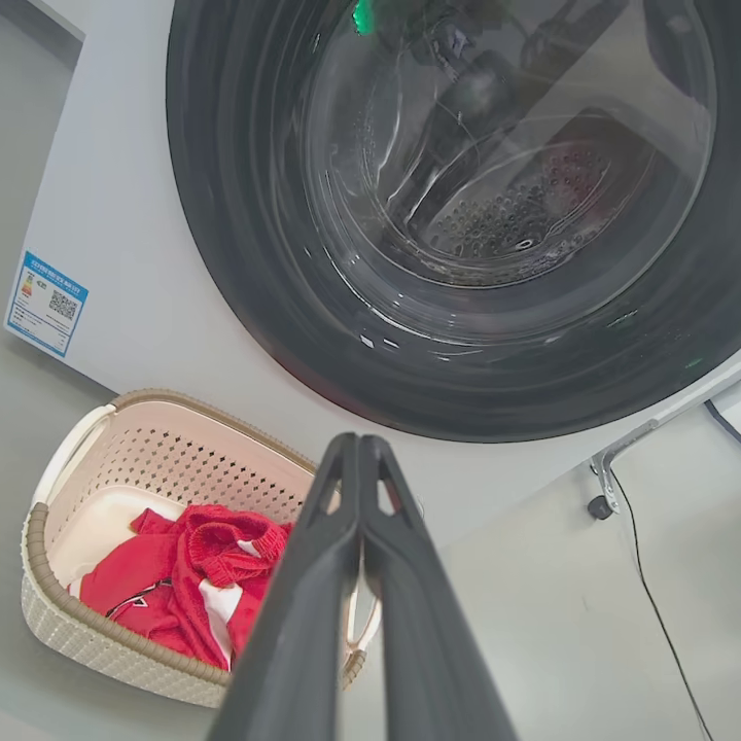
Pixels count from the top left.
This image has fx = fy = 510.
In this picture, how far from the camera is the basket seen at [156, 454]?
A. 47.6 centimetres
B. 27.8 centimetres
A.
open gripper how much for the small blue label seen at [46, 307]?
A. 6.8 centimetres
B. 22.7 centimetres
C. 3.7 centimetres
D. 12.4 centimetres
A.
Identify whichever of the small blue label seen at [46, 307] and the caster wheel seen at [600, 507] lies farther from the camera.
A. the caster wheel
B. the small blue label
A.
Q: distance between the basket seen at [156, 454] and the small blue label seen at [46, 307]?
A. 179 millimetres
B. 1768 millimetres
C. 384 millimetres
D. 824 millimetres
A.
